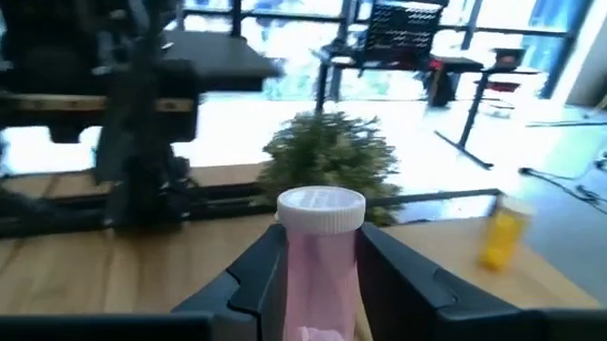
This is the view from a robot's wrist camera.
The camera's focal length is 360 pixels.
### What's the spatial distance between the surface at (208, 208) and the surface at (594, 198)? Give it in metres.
2.99 meters

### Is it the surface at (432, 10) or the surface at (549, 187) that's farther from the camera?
The surface at (549, 187)

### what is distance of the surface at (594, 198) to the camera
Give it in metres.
2.58 meters

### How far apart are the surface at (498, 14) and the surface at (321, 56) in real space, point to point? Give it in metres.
2.83 meters

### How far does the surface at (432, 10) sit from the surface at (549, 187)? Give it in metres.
1.57 meters

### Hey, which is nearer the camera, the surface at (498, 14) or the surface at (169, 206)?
The surface at (169, 206)

